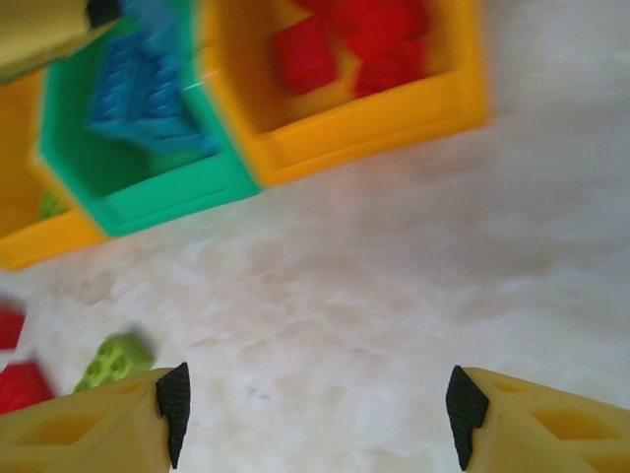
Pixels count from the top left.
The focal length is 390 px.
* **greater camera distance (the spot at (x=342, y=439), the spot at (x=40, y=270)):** spot at (x=40, y=270)
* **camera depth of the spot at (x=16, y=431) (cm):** 6.3
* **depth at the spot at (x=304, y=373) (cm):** 21.7
